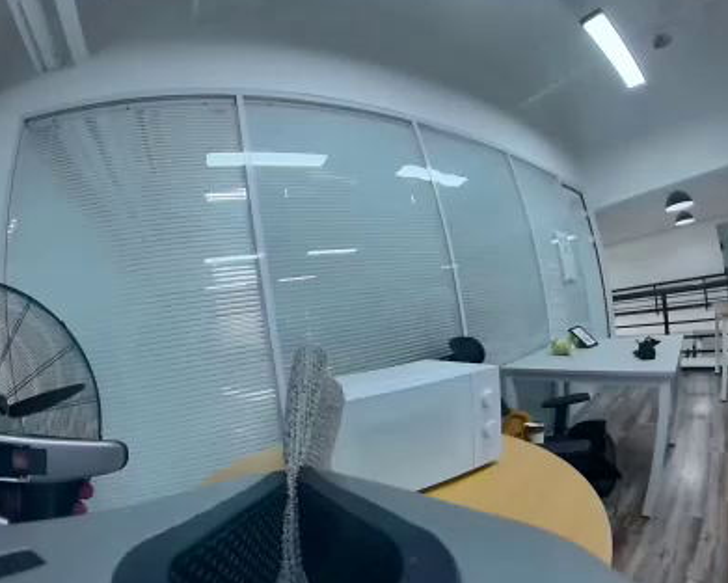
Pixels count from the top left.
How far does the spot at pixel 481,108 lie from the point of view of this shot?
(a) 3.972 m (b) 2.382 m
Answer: (b)
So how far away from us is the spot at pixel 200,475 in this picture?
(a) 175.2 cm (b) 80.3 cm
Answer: (b)
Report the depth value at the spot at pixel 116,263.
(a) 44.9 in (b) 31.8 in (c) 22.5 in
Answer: (b)
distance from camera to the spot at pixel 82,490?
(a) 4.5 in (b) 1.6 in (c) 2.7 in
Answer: (a)
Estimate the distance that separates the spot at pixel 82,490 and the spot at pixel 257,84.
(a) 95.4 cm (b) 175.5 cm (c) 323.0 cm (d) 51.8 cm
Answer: (b)
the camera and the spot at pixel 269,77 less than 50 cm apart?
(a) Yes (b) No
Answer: (b)
